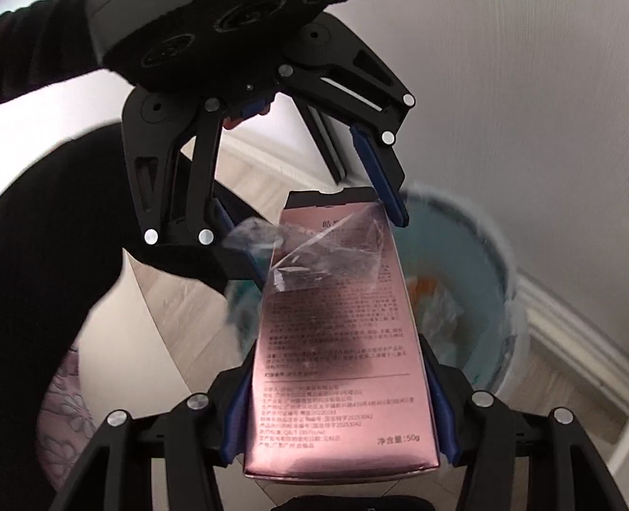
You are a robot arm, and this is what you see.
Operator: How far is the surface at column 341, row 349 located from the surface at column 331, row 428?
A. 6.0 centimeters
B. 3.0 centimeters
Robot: B. 3.0 centimeters
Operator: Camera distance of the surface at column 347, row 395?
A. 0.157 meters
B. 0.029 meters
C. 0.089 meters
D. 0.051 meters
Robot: C. 0.089 meters
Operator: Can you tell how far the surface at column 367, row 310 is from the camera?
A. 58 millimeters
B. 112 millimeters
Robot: B. 112 millimeters
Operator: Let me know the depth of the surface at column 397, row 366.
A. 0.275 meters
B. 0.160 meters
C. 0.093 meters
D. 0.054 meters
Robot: C. 0.093 meters
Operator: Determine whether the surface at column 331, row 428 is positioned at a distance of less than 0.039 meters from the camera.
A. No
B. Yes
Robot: A. No
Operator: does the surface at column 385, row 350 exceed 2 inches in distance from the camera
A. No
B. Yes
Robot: B. Yes
